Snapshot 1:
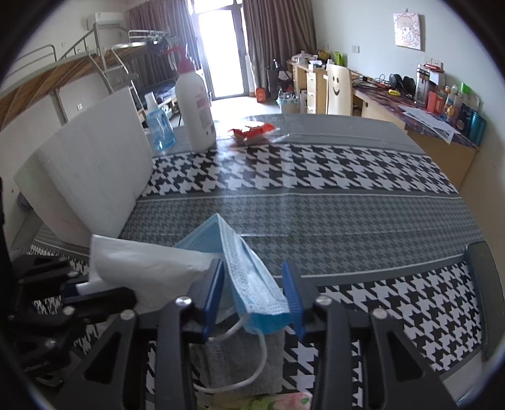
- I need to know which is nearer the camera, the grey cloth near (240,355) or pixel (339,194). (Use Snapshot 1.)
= grey cloth near (240,355)
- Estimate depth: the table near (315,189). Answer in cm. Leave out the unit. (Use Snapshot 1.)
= 22.8
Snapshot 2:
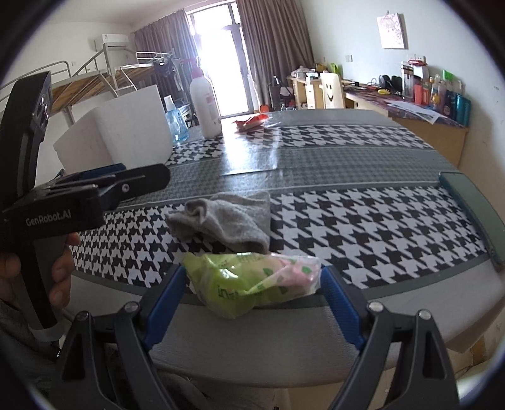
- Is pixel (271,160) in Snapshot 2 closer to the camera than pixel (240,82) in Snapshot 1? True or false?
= true
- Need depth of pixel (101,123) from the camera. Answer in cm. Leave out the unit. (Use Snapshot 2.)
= 17.9
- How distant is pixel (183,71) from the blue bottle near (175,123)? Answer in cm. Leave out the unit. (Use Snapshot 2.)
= 346.8
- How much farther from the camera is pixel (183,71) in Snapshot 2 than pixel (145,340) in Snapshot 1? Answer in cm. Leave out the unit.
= 259.8
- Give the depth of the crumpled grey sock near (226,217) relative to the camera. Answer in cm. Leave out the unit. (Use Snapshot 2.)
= 14.2
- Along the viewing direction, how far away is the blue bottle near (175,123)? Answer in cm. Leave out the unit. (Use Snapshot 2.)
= 42.0
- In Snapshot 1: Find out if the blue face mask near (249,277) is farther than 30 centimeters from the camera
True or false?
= false
